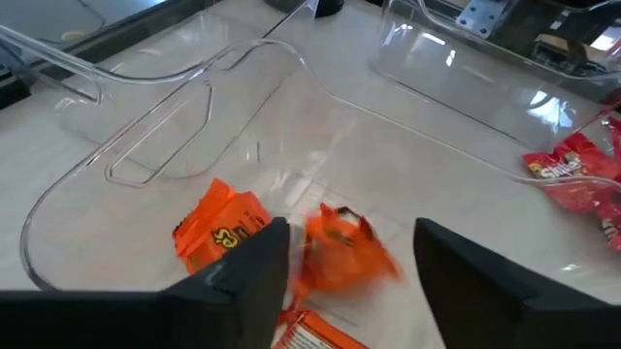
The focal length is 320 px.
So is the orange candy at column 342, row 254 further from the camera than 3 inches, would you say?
Yes
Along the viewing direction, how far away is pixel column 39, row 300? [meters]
0.035 meters
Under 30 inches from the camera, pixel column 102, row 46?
Yes
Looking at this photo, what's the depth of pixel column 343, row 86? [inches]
13.9 inches
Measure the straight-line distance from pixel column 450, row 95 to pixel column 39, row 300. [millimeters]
405 millimeters
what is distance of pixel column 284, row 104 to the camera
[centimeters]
32.1 centimeters
